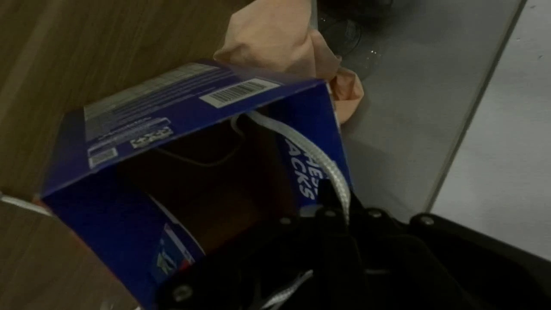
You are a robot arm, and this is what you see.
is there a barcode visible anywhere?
Yes, there's a barcode in view.
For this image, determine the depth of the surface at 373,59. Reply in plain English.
I'd estimate 0.458 meters.
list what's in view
An open blue printed box, a white cord, a peach cloth, a black gripper, a brown wood-look surface and grey tiles.
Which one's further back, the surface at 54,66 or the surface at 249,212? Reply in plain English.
Probably the surface at 249,212.
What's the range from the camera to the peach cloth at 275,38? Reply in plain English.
The depth is 0.358 meters.
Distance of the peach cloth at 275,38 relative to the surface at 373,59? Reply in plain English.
Just about 0.174 meters.
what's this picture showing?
A wrist-camera view of an open blue cardboard box with a white cord running over its edge, next to a crumpled peach cloth, with a dark gripper in the foreground.
